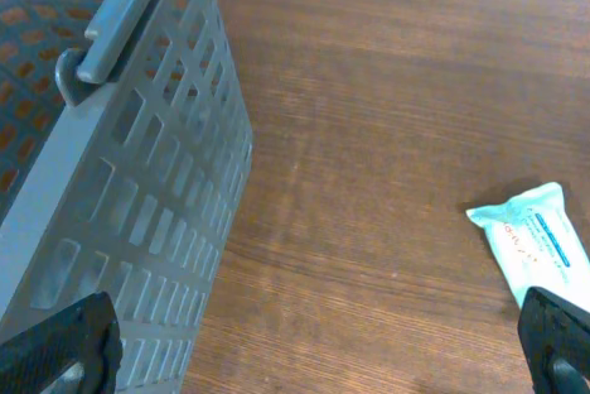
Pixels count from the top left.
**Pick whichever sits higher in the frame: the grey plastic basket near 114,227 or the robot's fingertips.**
the grey plastic basket near 114,227

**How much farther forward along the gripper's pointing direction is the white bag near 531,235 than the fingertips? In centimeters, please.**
21.6

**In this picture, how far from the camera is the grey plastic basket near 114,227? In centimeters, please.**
19.3

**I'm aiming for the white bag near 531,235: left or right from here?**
right

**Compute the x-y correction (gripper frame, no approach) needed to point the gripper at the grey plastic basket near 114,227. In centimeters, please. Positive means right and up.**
[-9.8, -3.8]

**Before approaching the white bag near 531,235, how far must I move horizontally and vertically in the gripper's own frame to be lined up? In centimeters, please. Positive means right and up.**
[17.8, -13.2]

